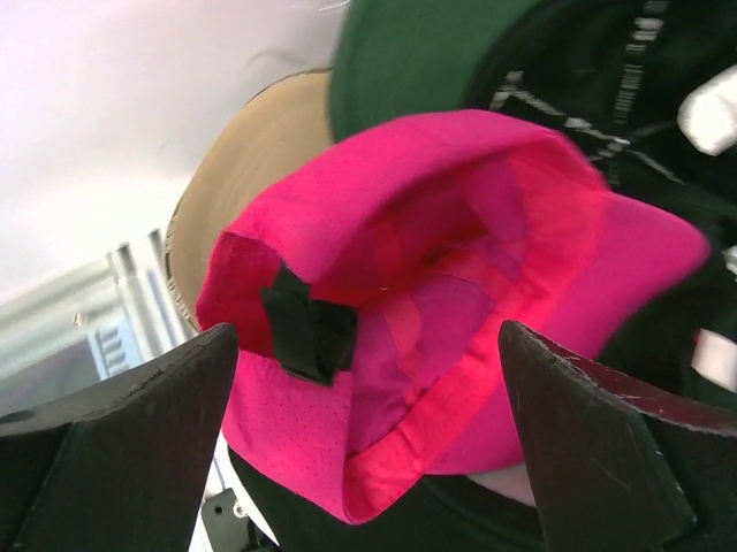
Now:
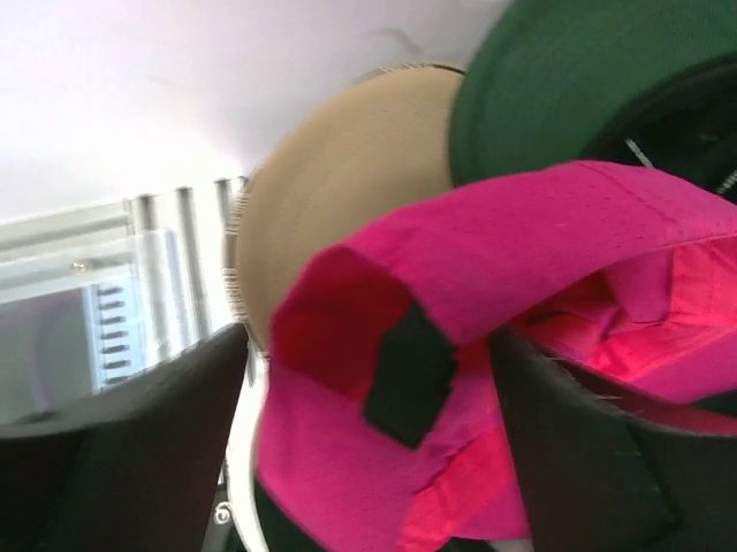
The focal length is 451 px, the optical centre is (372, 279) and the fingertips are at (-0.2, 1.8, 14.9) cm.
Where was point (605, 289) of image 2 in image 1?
[478, 218]
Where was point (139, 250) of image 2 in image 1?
[126, 293]
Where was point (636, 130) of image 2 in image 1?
[501, 81]
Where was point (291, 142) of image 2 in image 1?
[206, 165]
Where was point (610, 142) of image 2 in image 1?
[481, 96]
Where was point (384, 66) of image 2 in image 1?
[269, 83]
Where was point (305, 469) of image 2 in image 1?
[256, 427]
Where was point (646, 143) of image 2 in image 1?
[535, 89]
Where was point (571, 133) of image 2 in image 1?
[442, 98]
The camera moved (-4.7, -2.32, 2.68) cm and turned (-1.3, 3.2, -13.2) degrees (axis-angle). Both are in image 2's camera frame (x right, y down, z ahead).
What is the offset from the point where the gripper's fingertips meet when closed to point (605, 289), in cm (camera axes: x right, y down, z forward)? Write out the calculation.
Same point in image 1: (478, 218)
Lens distortion: small
Corrected for the turn = (478, 218) rotated by (1.3, -3.2, 13.2) degrees = (464, 231)
Parallax in x = 464 − 605 = -141 px
Pixels from centre = 464 − 372 = 92 px
Depth = (focal length × move right − pixels from centre × move ahead) ÷ parallax = (451 × (-4.7) − 92 × 2.68) ÷ (-141) = (-2119.7 − 246.56) ÷ (-141) = -2366.26 ÷ (-141) = 16.8 cm
Right of the camera = (x − centre x) × depth ÷ focal length = (605 − 372) × 16.8 ÷ 451 = 8.7 cm
Down from the camera = (y − centre y) × depth ÷ focal length = (289 − 279) × 16.8 ÷ 451 = 0.4 cm
From the fingertips = (right, down, depth) − fingertips = (8.7, 0.4, 16.8) − (-0.2, 1.8, 14.9) = (8.9, -1.4, 1.9) cm
Would the fingertips close on that exact spot? no
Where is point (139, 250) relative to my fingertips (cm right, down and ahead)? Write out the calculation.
Same point in image 1: (126, 293)
Lens distortion: small
Corrected for the turn = (126, 293) rotated by (1.3, -3.2, 13.2) degrees = (97, 222)
Parallax in x = 97 − 139 = -42 px
Pixels from centre = 97 − 372 = -275 px
Depth = (focal length × move right − pixels from centre × move ahead) ÷ parallax = (451 × (-4.7) − (-275) × 2.68) ÷ (-42) = (-2119.7 − (-737)) ÷ (-42) = -1382.7 ÷ (-42) = 32.9 cm
Right of the camera = (x − centre x) × depth ÷ focal length = (139 − 372) × 32.9 ÷ 451 = -17.0 cm
Down from the camera = (y − centre y) × depth ÷ focal length = (250 − 279) × 32.9 ÷ 451 = -2.1 cm
From the fingertips = (right, down, depth) − fingertips = (-17.0, -2.1, 32.9) − (-0.2, 1.8, 14.9) = (-16.8, -3.9, 18.0) cm
Would the fingertips close on that exact spot? no
